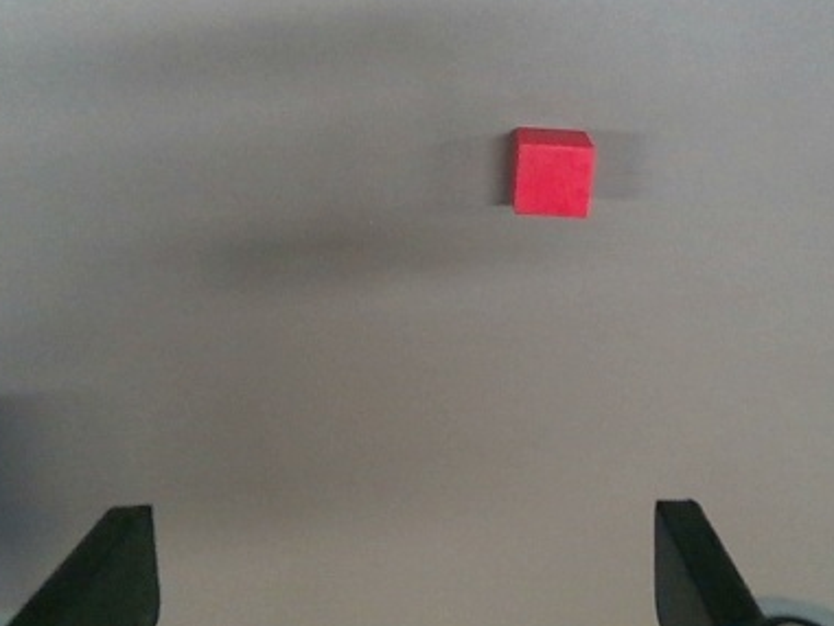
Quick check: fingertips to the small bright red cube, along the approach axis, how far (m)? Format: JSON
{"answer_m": 0.242}
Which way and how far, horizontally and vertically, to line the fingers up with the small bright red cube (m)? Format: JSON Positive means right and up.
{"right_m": 0.056, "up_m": 0.041}
